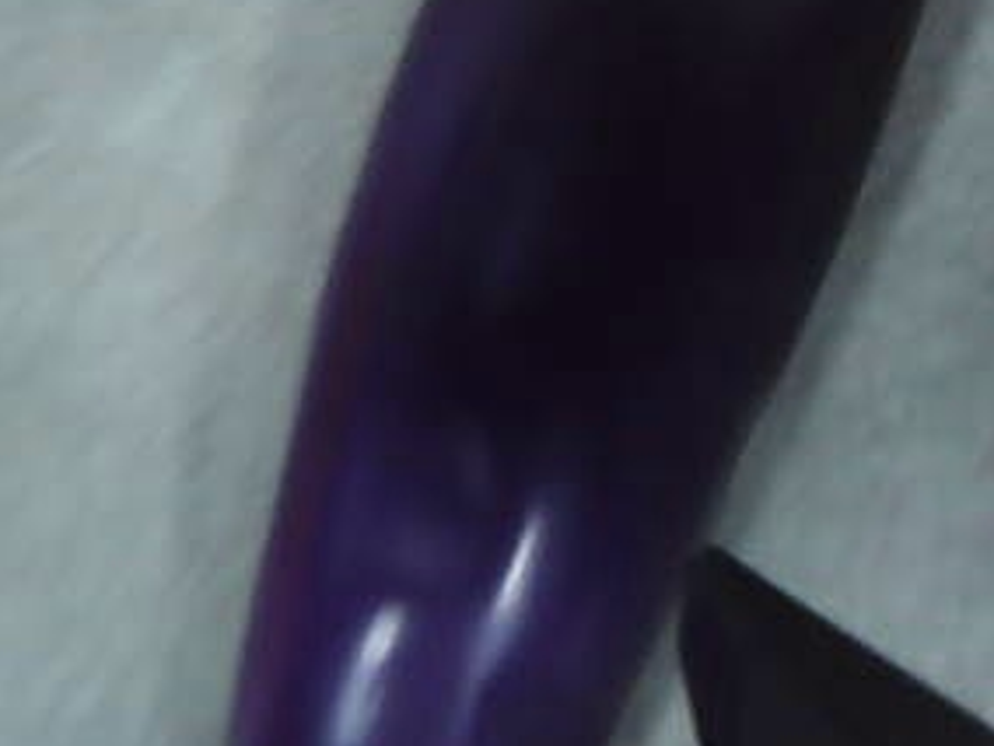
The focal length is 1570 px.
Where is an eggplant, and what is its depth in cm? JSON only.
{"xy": [666, 22], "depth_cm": 16.1}
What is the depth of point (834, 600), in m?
0.194
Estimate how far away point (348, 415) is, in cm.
16.7
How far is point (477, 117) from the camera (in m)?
0.165
